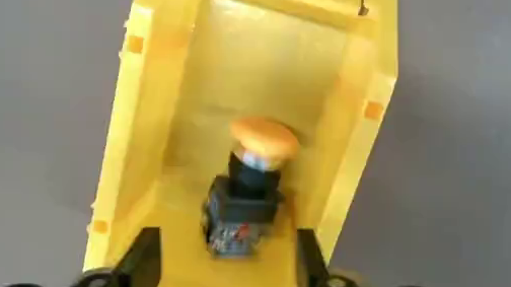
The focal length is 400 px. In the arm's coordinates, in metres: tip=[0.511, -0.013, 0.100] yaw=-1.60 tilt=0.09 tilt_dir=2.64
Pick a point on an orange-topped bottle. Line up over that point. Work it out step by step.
Orange-topped bottle: pixel (250, 178)
Spot straight below the gripper: (242, 182)
Gap right in the picture ≈ 0.005 m
Gap up in the picture ≈ 0.002 m
Picture right, in the arm's axes = (cos(yaw), sin(yaw)) = (cos(-1.60), sin(-1.60)) = (-0.029, -1.000)
Picture up, in the arm's axes = (-sin(yaw), cos(yaw)) = (1.000, -0.029)
Move = gap right · picture right + gap up · picture up = 0.005 · (-0.029, -1.000) + 0.002 · (1.000, -0.029) = (0.002, -0.005) m
Target = tip + move = (0.511, -0.013) + (0.002, -0.005) = (0.513, -0.018) m
Length of the move = √(0.002² + (-0.005)²) = 0.005 m
Lined up before the move (within 0.02 m)? 0.005 < 0.02, so yes
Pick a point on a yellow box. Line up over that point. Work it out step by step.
Yellow box: pixel (163, 52)
Spot straight below the gripper: (242, 182)
Gap right in the picture ≈ -0.036 m
Gap up in the picture ≈ 0.074 m
Picture right, in the arm's axes = (cos(yaw), sin(yaw)) = (cos(-1.60), sin(-1.60)) = (-0.029, -1.000)
Picture up, in the arm's axes = (-sin(yaw), cos(yaw)) = (1.000, -0.029)
Move = gap right · picture right + gap up · picture up = -0.036 · (-0.029, -1.000) + 0.074 · (1.000, -0.029) = (0.075, 0.034) m
Target = tip + move = (0.511, -0.013) + (0.075, 0.034) = (0.586, 0.021) m
Length of the move = √(0.075² + 0.034²) = 0.082 m
Lined up before the move (within 0.02 m)? 0.082 ≥ 0.02, so no
